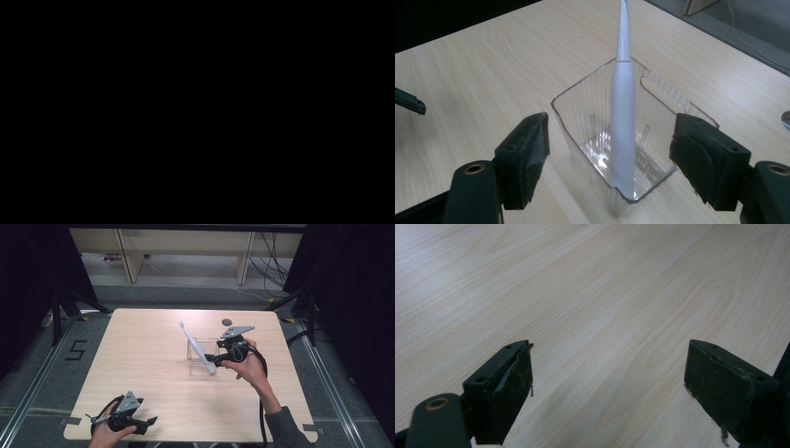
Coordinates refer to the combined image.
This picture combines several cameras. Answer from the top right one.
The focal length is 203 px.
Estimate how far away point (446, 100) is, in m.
0.326
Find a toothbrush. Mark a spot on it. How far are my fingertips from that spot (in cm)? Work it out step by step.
Where the fingertips would meet: pixel (608, 124), depth ≈ 11.2 cm
Toothbrush: pixel (622, 116), depth ≈ 18.8 cm
Forward = object depth - fingertip depth = 18.8 - 11.2 = 7.6 cm
Right of the fingertips ≈ 1.9 cm
Down from the fingertips ≈ -0.3 cm
Distance = √(forward² + right² + down²) = √(7.6² + 1.9² + (-0.3)²) = 7.8 cm
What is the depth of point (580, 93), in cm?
20.0
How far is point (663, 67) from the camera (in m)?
0.353
